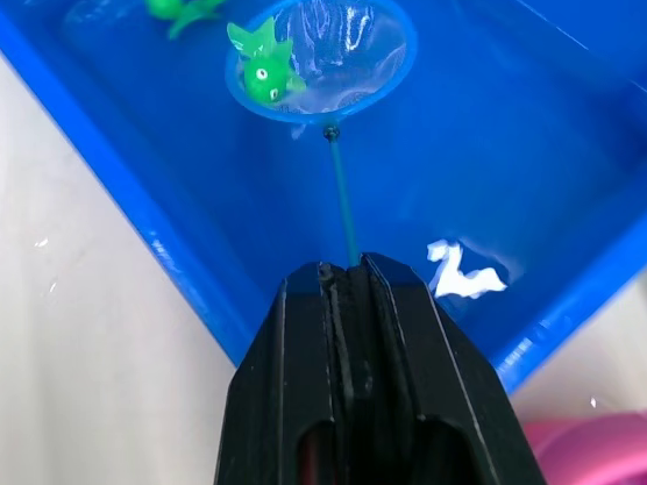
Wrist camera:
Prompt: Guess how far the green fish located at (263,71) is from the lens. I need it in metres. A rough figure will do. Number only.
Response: 0.19

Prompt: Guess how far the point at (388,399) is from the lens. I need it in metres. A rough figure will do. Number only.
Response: 0.06

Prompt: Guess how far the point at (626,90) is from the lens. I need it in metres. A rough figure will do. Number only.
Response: 0.19

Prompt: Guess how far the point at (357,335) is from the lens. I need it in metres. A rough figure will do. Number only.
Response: 0.07

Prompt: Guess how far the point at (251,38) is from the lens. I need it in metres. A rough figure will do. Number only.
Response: 0.18

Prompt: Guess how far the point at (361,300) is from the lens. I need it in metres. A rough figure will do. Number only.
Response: 0.07

